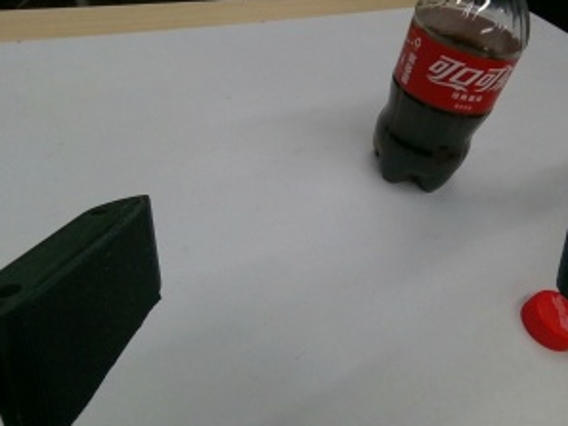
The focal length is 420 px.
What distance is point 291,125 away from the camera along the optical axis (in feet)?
0.967

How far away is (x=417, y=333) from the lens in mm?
197

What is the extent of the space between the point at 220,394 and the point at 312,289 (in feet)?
0.211

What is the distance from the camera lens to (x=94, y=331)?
7.3 cm

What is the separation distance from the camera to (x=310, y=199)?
248mm

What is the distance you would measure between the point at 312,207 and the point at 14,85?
21.0 cm

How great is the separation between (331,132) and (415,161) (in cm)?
7.3

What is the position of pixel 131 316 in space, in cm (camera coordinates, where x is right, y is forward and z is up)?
(-2.9, 8.2, -2.0)

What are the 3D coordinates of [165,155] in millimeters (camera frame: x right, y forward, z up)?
(-70, 258, 35)

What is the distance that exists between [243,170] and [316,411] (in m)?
0.143

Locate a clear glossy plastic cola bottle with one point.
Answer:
[446,83]

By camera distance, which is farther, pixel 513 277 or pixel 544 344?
pixel 513 277

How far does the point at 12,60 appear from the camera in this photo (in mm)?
301

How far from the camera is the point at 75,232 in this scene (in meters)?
0.077

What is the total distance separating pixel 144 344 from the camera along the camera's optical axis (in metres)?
0.181

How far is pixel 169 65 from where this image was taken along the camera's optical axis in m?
0.324

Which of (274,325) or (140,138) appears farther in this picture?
(140,138)

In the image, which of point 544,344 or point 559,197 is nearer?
point 544,344
